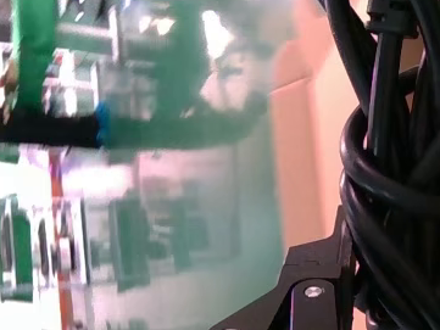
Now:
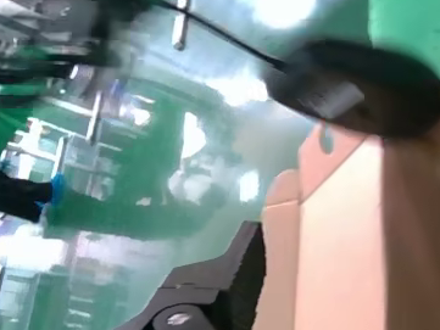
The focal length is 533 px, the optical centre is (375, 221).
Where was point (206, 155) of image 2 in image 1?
[234, 52]
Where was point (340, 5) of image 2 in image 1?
out of view
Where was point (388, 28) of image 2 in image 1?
out of view
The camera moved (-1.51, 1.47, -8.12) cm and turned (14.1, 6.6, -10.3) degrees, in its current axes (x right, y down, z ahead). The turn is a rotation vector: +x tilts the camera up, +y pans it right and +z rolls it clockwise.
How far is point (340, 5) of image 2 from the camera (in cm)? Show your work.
In image 1: out of view, so can't triangulate
Estimated depth ~ 199.3 cm
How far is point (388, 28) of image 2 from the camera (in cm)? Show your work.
In image 1: out of view, so can't triangulate
Estimated depth ~ 46.2 cm
